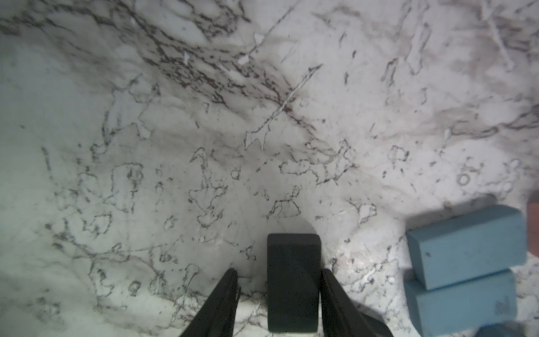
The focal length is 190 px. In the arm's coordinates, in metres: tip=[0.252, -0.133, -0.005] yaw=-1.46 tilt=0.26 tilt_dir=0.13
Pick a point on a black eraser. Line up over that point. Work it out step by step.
Black eraser: pixel (292, 280)
Spot straight below the gripper: (275, 278)
Offset right in the image ≈ 0.008 m
Offset up in the image ≈ 0.006 m
Image right, in the arm's axes = (cos(yaw), sin(yaw)) = (cos(-1.46), sin(-1.46)) = (0.111, -0.994)
Image up, in the arm's axes = (-sin(yaw), cos(yaw)) = (0.994, 0.111)
Move = offset right · image right + offset up · image up = 0.008 · (0.111, -0.994) + 0.006 · (0.994, 0.111) = (0.007, -0.007) m
Target = tip + move = (0.252, -0.133) + (0.007, -0.007) = (0.259, -0.140) m
Length of the move = √(0.007² + (-0.007)²) = 0.010 m
Lined up before the move (within 0.02 m)? 0.010 < 0.02, so yes
